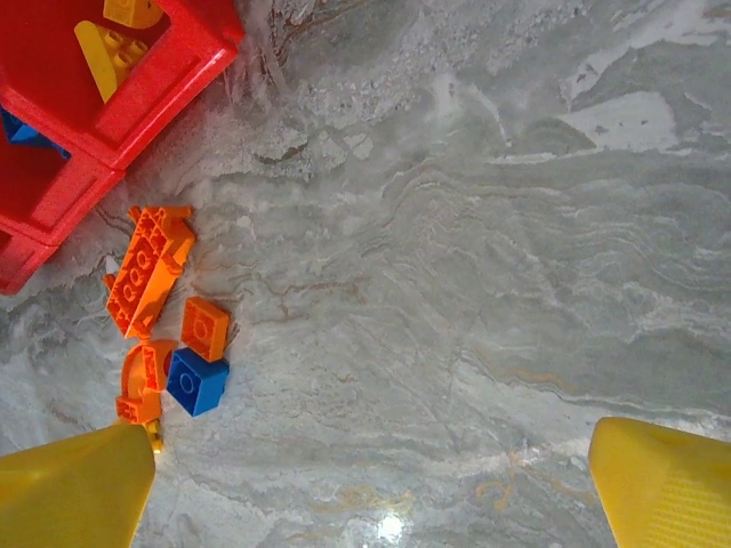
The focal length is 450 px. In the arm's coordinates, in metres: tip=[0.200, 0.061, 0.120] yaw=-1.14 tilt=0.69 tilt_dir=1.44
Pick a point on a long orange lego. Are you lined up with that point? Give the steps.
Long orange lego: pixel (161, 242)
Going straight down, the gripper lands at: (522, 337)
Offset right in the image: about -0.217 m
Offset up in the image: about 0.039 m
Image right, in the arm's axes = (cos(yaw), sin(yaw)) = (cos(-1.14), sin(-1.14)) = (0.418, -0.909)
Image up, in the arm's axes = (-sin(yaw), cos(yaw)) = (0.909, 0.418)
Move = offset right * image right + offset up * image up = -0.217 * (0.418, -0.909) + 0.039 * (0.909, 0.418) = (-0.055, 0.214) m
Goal = tip + move = (0.200, 0.061) + (-0.055, 0.214) = (0.145, 0.275) m
Length of the move = sqrt((-0.055)^2 + 0.214^2) = 0.221 m
Lined up (within 0.02 m)? 0.221 >= 0.02, so no
